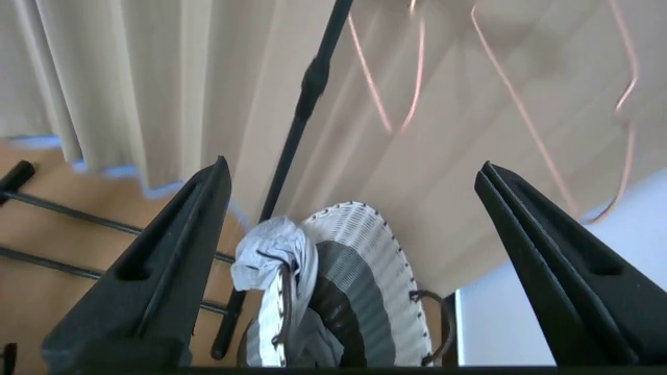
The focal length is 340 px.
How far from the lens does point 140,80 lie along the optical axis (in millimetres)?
783

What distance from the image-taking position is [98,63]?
803mm

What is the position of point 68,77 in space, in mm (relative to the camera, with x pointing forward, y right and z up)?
(798, -623, 258)

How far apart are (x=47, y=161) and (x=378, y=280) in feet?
3.297

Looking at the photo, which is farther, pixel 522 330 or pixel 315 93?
pixel 522 330

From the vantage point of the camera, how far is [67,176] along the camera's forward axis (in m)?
0.984

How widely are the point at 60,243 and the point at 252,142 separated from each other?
22.41 inches

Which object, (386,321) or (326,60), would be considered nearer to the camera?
(326,60)

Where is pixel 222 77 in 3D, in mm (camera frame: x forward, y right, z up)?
(798, -255, 256)

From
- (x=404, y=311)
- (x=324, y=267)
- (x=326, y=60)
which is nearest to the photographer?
(x=326, y=60)

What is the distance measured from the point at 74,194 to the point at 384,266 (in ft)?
2.926

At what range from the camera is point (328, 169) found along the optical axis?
2.873 ft

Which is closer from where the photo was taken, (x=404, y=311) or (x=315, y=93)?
(x=315, y=93)

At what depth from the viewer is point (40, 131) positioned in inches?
38.49

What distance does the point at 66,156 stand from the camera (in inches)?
39.96

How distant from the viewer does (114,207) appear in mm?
984

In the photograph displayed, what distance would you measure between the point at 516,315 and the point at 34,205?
4.388 ft

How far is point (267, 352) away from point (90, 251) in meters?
0.632

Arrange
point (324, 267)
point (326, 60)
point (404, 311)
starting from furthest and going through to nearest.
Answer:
point (324, 267) > point (404, 311) > point (326, 60)

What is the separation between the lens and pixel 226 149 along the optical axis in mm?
984

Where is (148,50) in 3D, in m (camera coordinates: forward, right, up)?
(0.729, -0.394, 0.293)

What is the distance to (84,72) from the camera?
803mm

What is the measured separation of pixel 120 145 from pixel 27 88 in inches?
9.89
